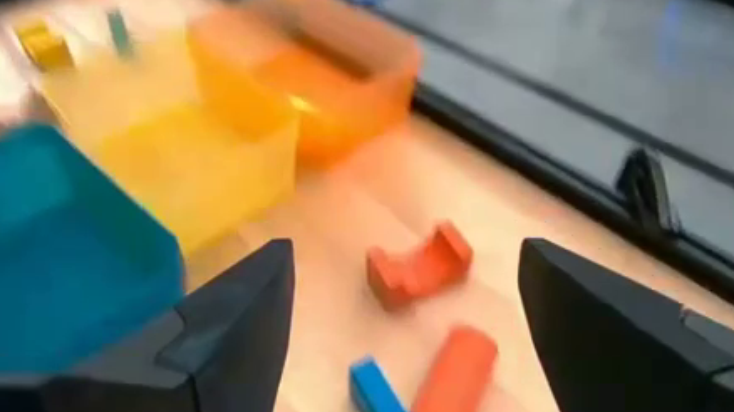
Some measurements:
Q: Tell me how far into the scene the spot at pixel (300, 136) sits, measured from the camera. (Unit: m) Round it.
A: The depth is 0.40 metres.
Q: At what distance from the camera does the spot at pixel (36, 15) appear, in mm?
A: That's 612 millimetres.
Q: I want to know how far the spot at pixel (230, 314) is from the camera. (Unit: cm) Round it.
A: I'd estimate 7 centimetres.
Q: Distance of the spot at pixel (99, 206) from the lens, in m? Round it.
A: It's about 0.37 metres away.
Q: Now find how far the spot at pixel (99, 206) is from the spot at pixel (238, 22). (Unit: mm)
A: Estimated: 229 millimetres.
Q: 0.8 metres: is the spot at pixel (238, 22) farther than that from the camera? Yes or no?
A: No
